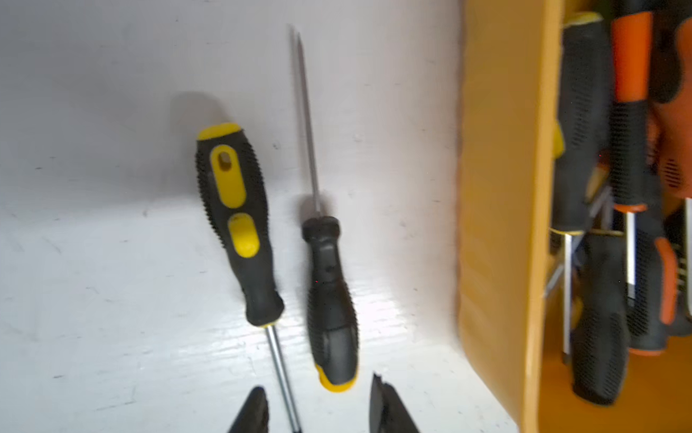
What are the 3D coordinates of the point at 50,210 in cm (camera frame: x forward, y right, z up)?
(13.6, -12.1, 0.2)

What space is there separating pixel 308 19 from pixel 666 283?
209mm

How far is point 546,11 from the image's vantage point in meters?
0.108

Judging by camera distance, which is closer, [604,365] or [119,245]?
[119,245]

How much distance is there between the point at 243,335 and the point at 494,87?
0.492 feet

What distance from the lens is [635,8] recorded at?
0.148m

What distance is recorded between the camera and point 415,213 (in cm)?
18.2

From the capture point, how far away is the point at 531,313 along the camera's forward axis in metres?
0.131

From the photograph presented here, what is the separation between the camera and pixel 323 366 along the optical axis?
0.534 ft

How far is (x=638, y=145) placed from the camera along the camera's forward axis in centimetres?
16.2

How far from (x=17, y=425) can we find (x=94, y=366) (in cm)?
4.0

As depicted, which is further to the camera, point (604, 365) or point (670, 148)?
point (604, 365)

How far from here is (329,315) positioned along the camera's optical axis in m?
0.158

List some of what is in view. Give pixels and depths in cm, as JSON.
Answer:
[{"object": "black-and-yellow screwdriver", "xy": [234, 205], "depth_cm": 13.3}]

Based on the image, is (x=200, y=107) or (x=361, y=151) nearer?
(x=200, y=107)

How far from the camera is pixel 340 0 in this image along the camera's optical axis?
0.151m

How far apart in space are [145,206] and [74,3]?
7.7 cm

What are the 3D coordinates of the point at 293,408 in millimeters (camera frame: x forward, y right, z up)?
(183, -27, -91)
